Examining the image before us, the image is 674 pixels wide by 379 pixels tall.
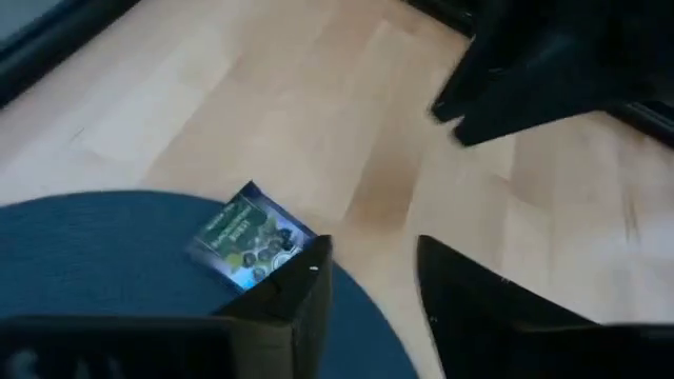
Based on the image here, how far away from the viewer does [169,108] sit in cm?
26.2

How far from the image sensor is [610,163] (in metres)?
0.398

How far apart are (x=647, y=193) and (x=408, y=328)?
358 millimetres

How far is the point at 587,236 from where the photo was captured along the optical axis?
0.332 m

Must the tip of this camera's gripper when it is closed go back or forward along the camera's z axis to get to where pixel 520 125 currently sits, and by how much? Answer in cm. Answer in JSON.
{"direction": "forward", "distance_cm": 3.9}

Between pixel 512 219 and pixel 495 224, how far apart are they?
0.86 inches

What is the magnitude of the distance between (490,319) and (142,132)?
0.261 metres

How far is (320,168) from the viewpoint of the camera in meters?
0.278

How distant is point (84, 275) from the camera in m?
0.197

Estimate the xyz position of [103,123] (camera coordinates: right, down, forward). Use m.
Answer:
(-0.169, -0.050, 0.241)

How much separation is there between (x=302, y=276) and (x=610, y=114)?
530mm

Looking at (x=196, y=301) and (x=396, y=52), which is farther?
(x=396, y=52)

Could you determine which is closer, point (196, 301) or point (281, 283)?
point (281, 283)

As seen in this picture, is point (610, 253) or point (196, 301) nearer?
point (196, 301)

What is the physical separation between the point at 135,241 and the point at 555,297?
32.8 centimetres

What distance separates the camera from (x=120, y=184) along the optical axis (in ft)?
0.743

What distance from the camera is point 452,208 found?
300 mm

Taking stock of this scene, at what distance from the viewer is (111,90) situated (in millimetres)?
254

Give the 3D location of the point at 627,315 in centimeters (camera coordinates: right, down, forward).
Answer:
(25.8, 11.0, 30.4)

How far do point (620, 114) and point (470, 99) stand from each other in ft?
1.316

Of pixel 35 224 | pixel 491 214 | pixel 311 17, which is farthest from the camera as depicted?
pixel 311 17

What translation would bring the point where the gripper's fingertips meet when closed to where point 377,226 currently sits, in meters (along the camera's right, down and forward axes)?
(0.019, 0.007, 0.160)

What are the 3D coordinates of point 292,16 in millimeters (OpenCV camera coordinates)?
(-50, -183, 351)

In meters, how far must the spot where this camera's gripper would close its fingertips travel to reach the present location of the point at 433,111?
0.100

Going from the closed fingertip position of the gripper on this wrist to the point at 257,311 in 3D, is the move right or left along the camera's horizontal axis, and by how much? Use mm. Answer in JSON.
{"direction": "left", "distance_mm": 25}

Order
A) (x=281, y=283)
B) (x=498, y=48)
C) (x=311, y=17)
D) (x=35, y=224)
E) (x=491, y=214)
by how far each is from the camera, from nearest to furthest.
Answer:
(x=281, y=283)
(x=498, y=48)
(x=35, y=224)
(x=491, y=214)
(x=311, y=17)

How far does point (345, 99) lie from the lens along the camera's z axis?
1.052ft
